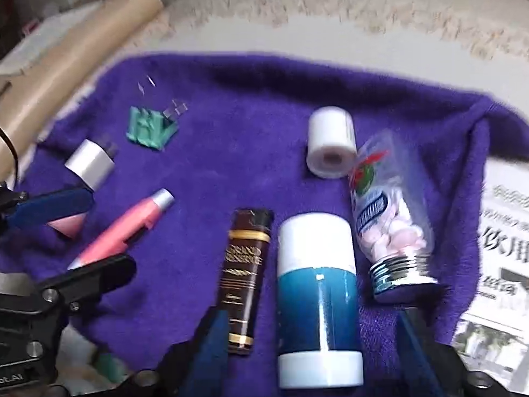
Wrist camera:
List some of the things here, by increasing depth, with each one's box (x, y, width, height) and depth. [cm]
1. clear candy bottle: [349, 130, 90, 173], 14.4 cm
2. white tape roll: [307, 107, 50, 72], 18.0 cm
3. white tape roll: [66, 140, 48, 51], 20.7 cm
4. green binder clip: [126, 102, 61, 48], 22.8 cm

